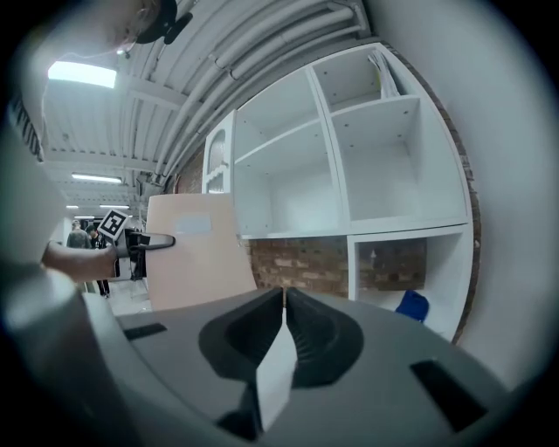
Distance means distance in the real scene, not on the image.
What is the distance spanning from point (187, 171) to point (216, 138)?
66.96 inches

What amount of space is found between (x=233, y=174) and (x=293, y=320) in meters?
0.558

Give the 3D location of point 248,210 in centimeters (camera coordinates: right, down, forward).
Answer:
(-15.4, -4.9, 57.4)

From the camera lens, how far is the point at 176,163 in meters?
1.755

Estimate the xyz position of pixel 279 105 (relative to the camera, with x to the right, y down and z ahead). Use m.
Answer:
(-0.020, -0.571, 0.521)

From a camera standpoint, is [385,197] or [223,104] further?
[223,104]

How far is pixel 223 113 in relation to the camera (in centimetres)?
111.3

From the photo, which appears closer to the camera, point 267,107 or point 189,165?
point 267,107

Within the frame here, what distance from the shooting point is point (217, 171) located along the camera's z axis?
22.74 inches

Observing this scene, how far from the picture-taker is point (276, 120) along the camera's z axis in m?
0.628

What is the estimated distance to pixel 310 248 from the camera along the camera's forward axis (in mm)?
659

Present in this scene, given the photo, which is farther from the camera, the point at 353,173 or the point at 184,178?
the point at 184,178

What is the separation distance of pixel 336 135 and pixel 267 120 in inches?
20.21

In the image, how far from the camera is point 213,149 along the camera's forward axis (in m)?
0.634

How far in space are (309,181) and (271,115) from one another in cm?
41.6

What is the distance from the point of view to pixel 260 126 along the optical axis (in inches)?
25.77

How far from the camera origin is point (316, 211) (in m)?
0.573
